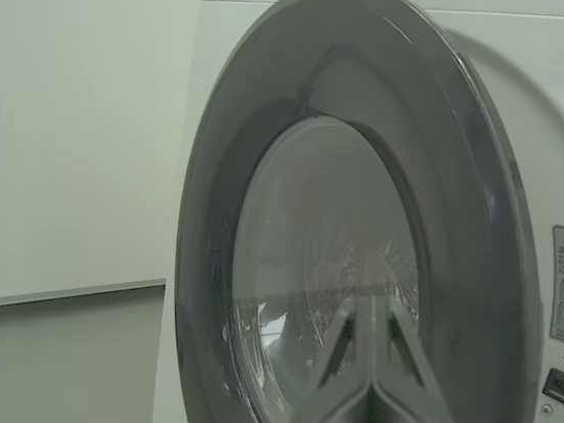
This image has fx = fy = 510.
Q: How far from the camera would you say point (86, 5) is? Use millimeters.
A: 1171
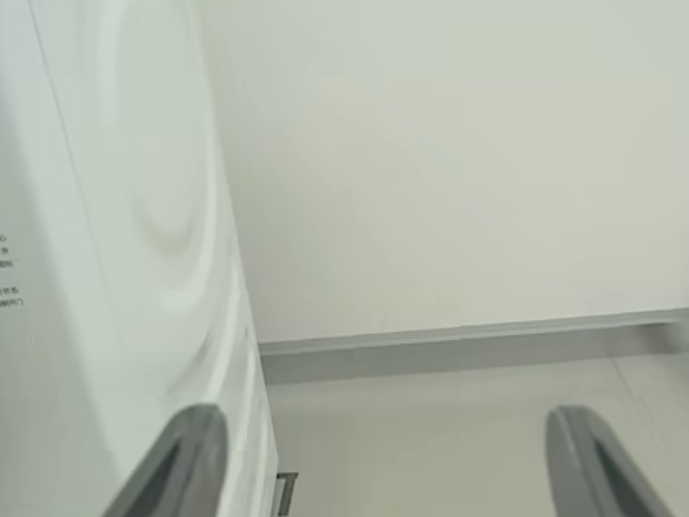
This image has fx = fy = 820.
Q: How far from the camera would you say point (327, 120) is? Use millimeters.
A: 985
